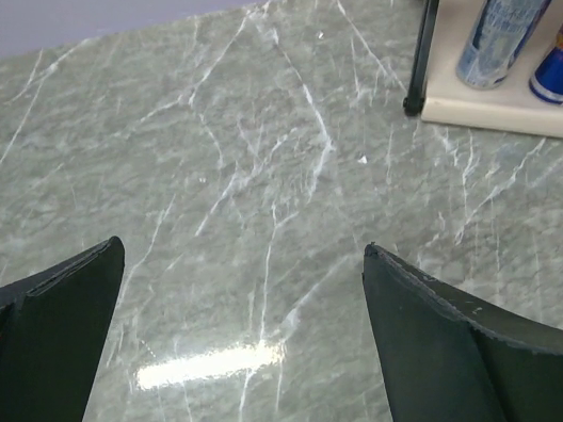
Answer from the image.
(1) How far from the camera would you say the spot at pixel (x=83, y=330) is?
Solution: About 0.115 m.
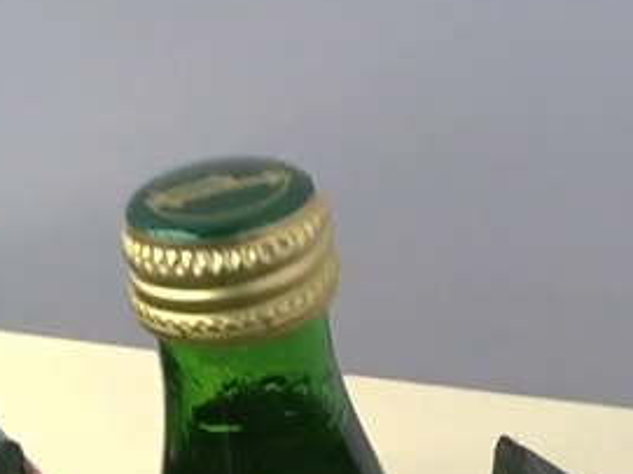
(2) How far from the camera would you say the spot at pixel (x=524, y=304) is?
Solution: About 0.529 m.
